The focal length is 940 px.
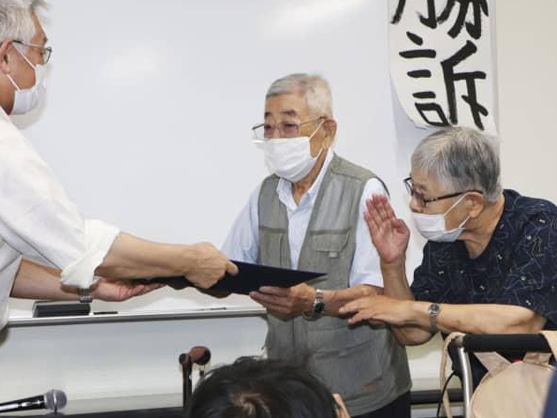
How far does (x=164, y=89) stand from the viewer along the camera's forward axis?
3675 millimetres

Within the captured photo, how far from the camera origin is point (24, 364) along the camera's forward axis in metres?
3.57

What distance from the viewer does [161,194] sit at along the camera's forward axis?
3.66 metres

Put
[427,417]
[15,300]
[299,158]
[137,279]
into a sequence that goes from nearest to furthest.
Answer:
1. [137,279]
2. [299,158]
3. [15,300]
4. [427,417]

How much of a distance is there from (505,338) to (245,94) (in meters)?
2.13

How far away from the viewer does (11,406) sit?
3364 mm

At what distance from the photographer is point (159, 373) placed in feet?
12.2

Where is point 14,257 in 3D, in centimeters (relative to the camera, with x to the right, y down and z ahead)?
(-62, 11, 219)

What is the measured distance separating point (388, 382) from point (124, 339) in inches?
50.9

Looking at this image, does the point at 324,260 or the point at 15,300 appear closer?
the point at 324,260

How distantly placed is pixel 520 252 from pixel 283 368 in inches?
49.0

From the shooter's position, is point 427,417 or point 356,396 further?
point 427,417

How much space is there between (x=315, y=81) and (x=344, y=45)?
98 cm

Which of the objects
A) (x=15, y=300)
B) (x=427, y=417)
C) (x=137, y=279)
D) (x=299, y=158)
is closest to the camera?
(x=137, y=279)

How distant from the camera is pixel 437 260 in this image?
106 inches

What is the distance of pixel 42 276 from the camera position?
107 inches

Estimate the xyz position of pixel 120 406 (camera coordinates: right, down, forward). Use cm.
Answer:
(-59, 73, 350)

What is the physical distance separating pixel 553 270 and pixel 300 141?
917 mm

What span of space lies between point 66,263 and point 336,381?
1019mm

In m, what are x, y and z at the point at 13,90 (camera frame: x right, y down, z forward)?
(-0.66, -0.29, 2.33)

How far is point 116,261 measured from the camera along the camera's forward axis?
2215mm

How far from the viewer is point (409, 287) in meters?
2.78
